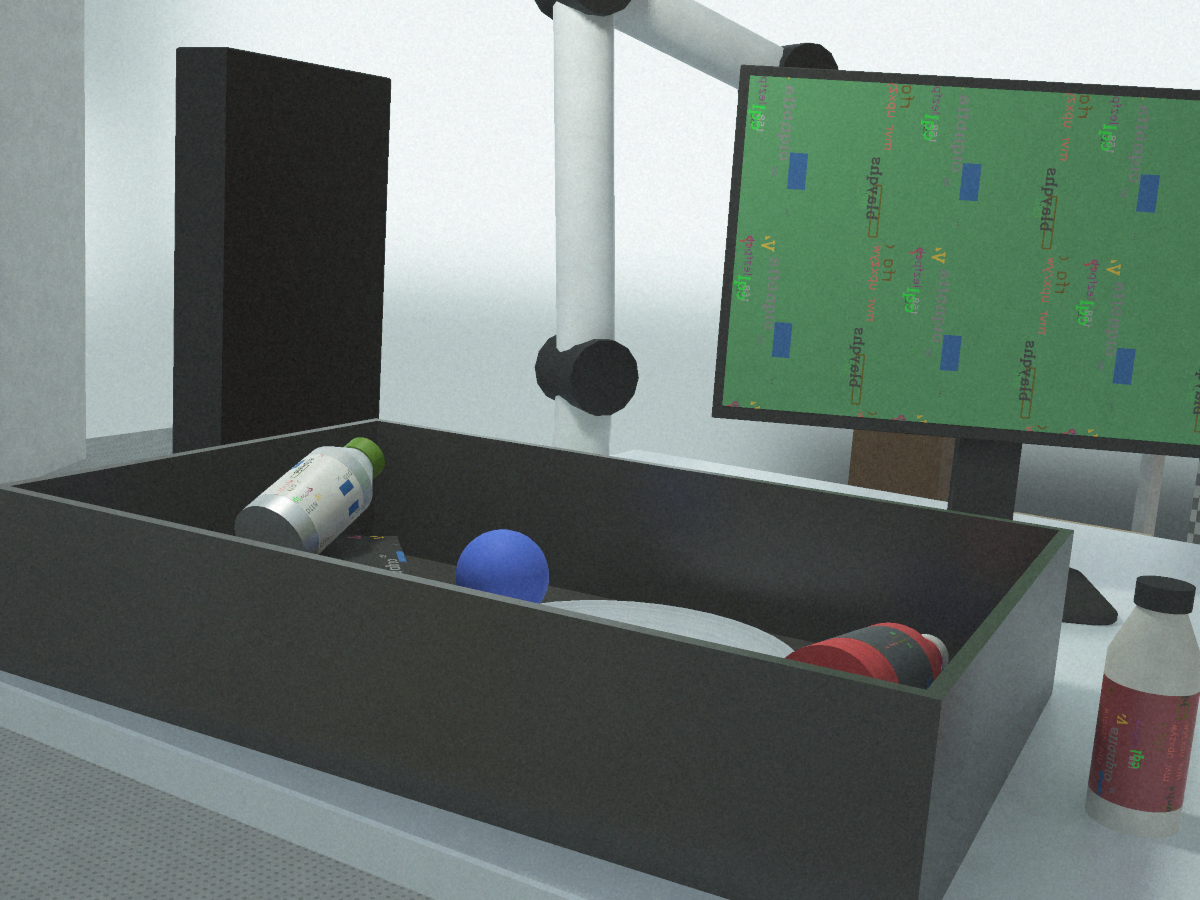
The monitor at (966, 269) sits 114.5 cm from the camera.
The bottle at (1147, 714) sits 70.2 cm from the camera.
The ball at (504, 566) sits 90.5 cm from the camera.
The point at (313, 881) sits 230.5 cm from the camera.
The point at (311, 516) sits 81.9 cm from the camera.
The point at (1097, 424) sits 115.4 cm from the camera.
